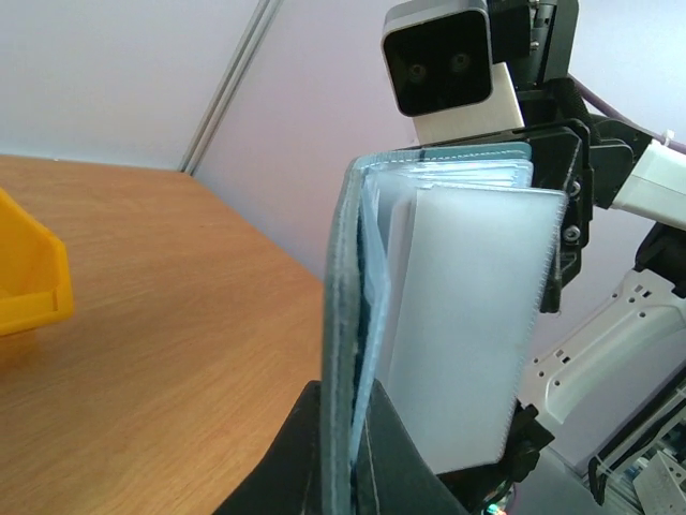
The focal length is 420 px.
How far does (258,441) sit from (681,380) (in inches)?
26.78

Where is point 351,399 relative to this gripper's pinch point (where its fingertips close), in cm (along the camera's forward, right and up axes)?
(-2.4, 0.1, 0.9)

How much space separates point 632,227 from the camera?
0.682m

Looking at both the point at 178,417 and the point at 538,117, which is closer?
the point at 538,117

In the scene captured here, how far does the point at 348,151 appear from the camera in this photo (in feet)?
2.731

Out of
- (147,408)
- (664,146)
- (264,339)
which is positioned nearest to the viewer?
(664,146)

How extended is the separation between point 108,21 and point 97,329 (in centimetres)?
48.4

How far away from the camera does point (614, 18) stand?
0.653 metres

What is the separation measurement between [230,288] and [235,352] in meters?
0.141

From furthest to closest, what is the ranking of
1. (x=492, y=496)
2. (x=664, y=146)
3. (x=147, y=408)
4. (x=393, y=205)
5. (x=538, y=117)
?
(x=492, y=496), (x=147, y=408), (x=664, y=146), (x=538, y=117), (x=393, y=205)

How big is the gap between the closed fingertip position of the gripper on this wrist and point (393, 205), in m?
0.048

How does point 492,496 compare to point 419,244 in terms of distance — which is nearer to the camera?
point 419,244

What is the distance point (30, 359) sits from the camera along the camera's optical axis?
350 mm

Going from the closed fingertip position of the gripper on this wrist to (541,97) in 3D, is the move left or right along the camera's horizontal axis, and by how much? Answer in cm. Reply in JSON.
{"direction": "right", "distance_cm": 12.3}

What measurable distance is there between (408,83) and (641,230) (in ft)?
2.238

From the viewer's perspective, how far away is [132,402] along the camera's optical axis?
1.217ft

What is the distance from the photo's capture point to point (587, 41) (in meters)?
0.668

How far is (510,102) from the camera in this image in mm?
192

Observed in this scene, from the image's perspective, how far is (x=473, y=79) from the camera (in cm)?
17.5

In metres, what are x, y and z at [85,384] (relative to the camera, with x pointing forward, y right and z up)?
(0.360, -0.220, -0.112)

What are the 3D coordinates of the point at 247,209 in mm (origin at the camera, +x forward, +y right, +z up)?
(922, -203, 98)

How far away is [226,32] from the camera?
2.695 ft

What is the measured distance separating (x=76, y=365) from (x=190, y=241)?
32.9 cm

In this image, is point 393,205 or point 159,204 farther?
point 159,204

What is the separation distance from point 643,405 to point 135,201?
0.914 metres

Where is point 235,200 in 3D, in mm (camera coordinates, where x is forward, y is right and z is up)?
(931, -231, 121)

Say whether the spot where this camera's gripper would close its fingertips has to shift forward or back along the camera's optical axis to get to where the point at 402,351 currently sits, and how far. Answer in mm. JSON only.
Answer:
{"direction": "forward", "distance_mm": 21}
